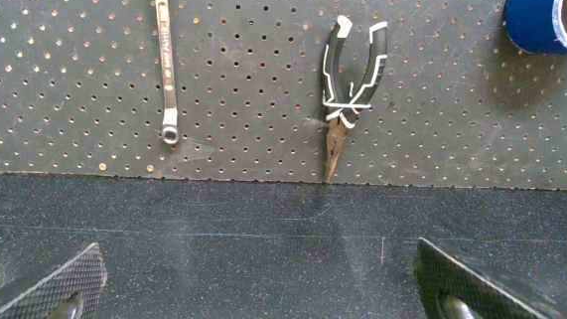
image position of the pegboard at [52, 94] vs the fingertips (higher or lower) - higher
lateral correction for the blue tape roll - right
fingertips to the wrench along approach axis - 9.0 inches
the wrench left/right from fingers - 3.6 inches to the left
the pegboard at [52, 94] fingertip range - 12.3 inches
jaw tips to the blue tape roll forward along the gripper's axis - 9.4 inches
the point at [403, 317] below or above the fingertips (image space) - below
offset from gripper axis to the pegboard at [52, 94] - 8.5 inches to the left; 1.1 inches down
